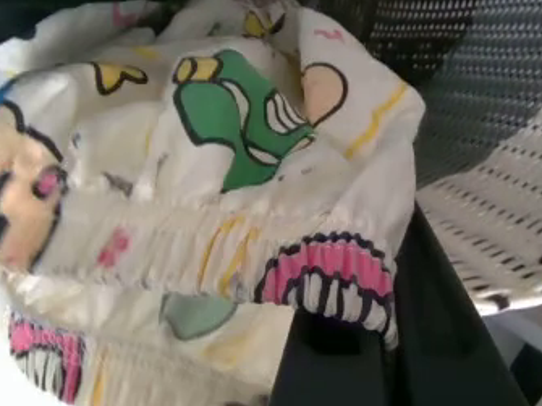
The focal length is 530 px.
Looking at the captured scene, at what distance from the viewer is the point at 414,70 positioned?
565mm

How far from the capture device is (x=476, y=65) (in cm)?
50.5

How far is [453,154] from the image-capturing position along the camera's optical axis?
1.394 feet

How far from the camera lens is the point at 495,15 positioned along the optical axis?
1.708 ft

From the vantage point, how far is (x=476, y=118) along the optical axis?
0.455 metres

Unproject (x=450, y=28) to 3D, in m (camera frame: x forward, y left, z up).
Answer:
(0.556, -0.196, 0.191)

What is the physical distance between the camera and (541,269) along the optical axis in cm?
26.5

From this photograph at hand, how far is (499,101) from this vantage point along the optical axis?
45.3cm

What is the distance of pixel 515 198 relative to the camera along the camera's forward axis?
1.124ft

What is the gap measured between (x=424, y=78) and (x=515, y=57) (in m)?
0.099

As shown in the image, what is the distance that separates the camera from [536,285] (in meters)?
0.251

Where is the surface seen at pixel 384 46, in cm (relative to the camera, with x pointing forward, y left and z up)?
(60.4, -13.3, 18.3)

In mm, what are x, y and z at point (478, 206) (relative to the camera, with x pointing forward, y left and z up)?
(347, -142, -2)
